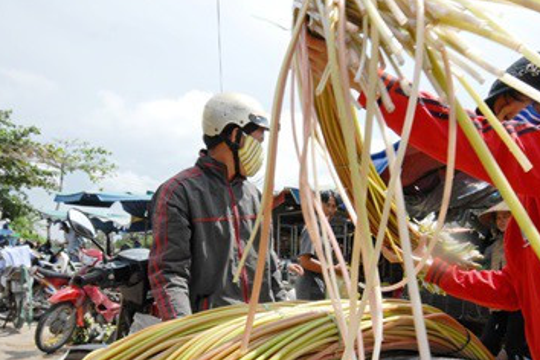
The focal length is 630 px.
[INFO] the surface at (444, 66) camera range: 0.92 m.
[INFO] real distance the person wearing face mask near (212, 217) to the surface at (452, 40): 1.38 m.
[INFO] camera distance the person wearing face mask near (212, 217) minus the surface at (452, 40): 1.28 m.
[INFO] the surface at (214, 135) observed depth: 2.27 m.
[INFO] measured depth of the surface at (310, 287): 4.38 m.
